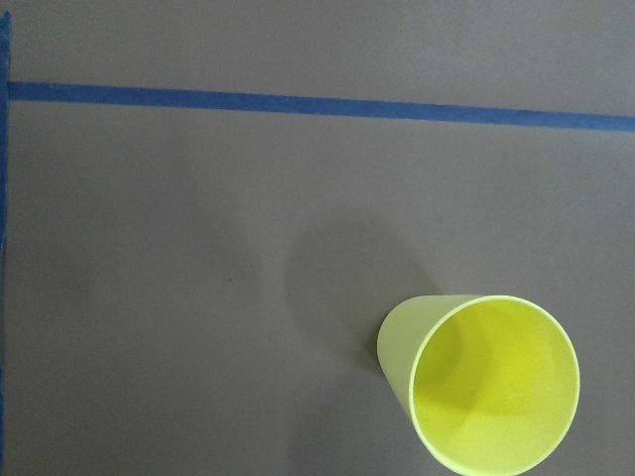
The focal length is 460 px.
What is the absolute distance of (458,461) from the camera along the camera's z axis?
0.204 metres

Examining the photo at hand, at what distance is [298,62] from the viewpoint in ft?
0.840

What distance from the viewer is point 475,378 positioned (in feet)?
0.820

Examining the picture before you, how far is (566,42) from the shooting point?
27.9cm

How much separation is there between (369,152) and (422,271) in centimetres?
7.5

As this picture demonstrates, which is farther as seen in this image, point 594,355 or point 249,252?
point 594,355

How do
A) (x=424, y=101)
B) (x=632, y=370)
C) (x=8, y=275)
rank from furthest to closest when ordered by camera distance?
(x=632, y=370), (x=424, y=101), (x=8, y=275)

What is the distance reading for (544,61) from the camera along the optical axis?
0.911ft

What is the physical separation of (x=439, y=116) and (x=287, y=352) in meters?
0.160

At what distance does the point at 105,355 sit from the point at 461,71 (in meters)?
0.253

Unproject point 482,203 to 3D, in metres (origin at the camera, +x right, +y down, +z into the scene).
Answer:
(0.097, -0.022, 0.272)

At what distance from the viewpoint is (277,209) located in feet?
0.834

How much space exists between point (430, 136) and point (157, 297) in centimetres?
17.7

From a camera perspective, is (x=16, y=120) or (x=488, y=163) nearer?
(x=16, y=120)

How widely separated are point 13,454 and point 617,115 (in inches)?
15.50

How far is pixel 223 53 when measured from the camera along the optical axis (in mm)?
250

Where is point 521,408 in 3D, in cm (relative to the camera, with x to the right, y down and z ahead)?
(9.8, 8.1, 22.2)

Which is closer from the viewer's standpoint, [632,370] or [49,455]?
[49,455]

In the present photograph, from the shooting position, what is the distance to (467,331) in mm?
261

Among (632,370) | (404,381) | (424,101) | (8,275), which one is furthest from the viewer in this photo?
(632,370)

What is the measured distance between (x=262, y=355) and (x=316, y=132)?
12.7cm

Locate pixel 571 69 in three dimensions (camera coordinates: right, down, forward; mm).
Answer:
(155, -104, 280)

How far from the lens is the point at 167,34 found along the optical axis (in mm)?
246
